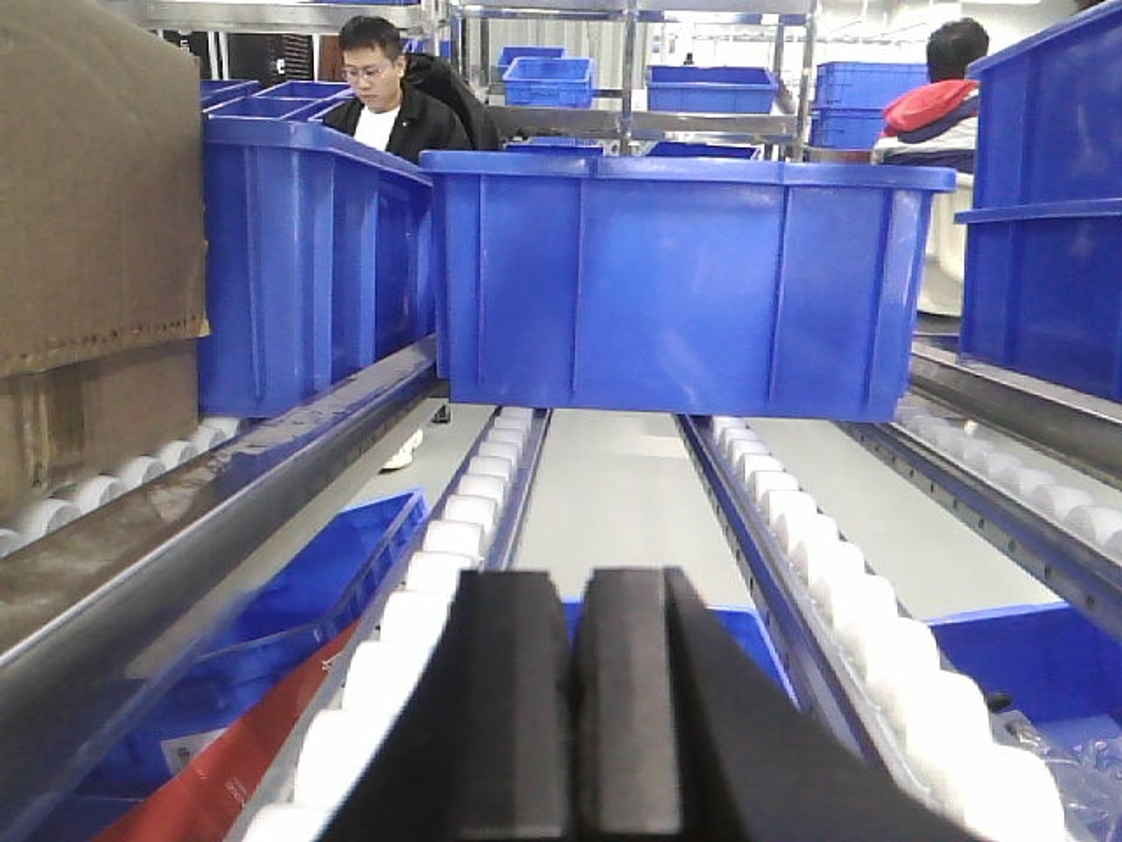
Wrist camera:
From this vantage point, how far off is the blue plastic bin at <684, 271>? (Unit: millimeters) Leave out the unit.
602

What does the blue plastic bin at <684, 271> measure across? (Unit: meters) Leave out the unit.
0.170

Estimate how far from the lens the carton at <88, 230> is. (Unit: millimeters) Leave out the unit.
365

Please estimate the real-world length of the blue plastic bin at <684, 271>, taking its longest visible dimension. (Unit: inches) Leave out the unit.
12.6

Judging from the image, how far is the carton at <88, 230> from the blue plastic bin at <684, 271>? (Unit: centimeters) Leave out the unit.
37.0

